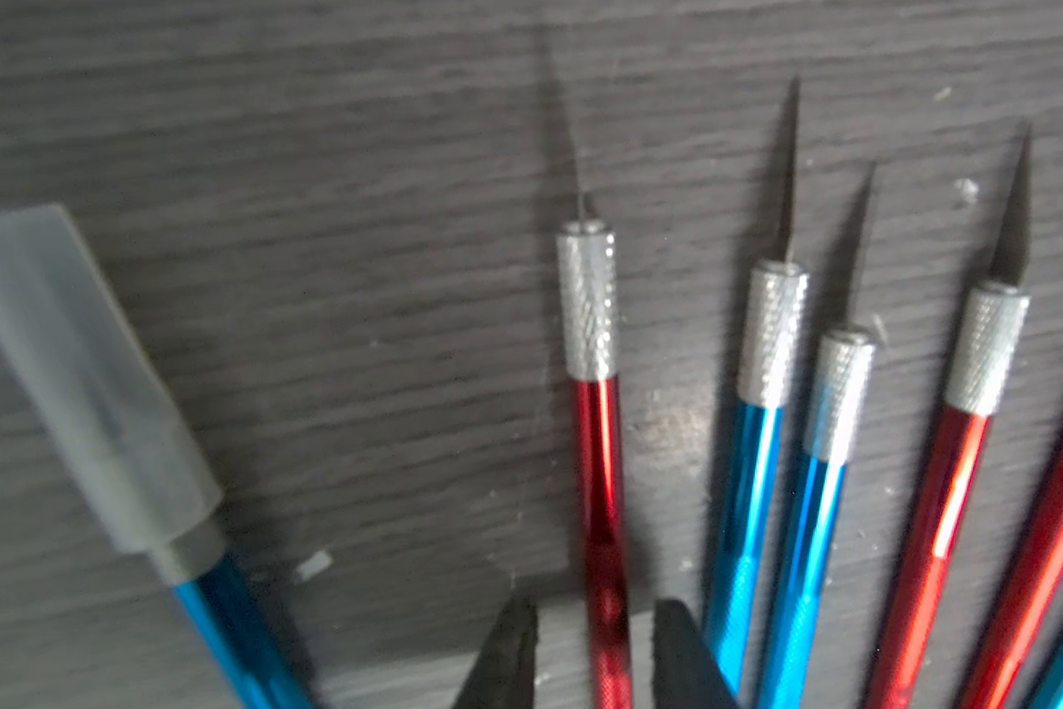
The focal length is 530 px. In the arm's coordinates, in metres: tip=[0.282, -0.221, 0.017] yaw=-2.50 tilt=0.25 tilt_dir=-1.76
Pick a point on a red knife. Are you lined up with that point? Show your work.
Red knife: at (604, 537)
Spot straight below the gripper: (585, 636)
Error right in the image ≈ 0.003 m
Error up in the image ≈ 0.022 m
Image right, in the arm's axes = (cos(yaw), sin(yaw)) = (cos(-2.50), sin(-2.50)) = (-0.801, -0.598)
Image up, in the arm's axes = (-sin(yaw), cos(yaw)) = (0.598, -0.801)
Move = error right × image right + error up × image up = 0.003 × (-0.801, -0.598) + 0.022 × (0.598, -0.801) = (0.011, -0.019) m
New position = tip + move = (0.282, -0.221) + (0.011, -0.019) = (0.293, -0.240) m
Length of the move = √(0.011² + (-0.019)²) = 0.022 m
Lined up (within 0.02 m)? 0.022 ≥ 0.02, so no
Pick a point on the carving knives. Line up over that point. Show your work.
Carving knives: at (952, 506)
Spot straight below the gripper: (585, 636)
Error right in the image ≈ 0.067 m
Error up in the image ≈ 0.020 m
Image right, in the arm's axes = (cos(yaw), sin(yaw)) = (cos(-2.50), sin(-2.50)) = (-0.801, -0.598)
Image up, in the arm's axes = (-sin(yaw), cos(yaw)) = (0.598, -0.801)
Move = error right × image right + error up × image up = 0.067 × (-0.801, -0.598) + 0.020 × (0.598, -0.801) = (-0.042, -0.056) m
New position = tip + move = (0.282, -0.221) + (-0.042, -0.056) = (0.240, -0.277) m
Length of the move = √((-0.042)² + (-0.056)²) = 0.070 m
Lined up before the move (within 0.02 m)? 0.070 ≥ 0.02, so no
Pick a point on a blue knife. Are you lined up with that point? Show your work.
Blue knife: at (261, 668)
Spot straight below the gripper: (585, 636)
Error right in the image ≈ -0.052 m
Error up in the image ≈ 0.006 m, after correcting for the viewing angle (in raw pixels, the point is below the landing spot)
Image right, in the arm's axes = (cos(yaw), sin(yaw)) = (cos(-2.50), sin(-2.50)) = (-0.801, -0.598)
Image up, in the arm's axes = (-sin(yaw), cos(yaw)) = (0.598, -0.801)
Move = error right × image right + error up × image up = -0.052 × (-0.801, -0.598) + 0.006 × (0.598, -0.801) = (0.045, 0.026) m
New position = tip + move = (0.282, -0.221) + (0.045, 0.026) = (0.327, -0.195) m
Length of the move = √(0.045² + 0.026²) = 0.052 m
Lined up (within 0.02 m)? 0.052 ≥ 0.02, so no
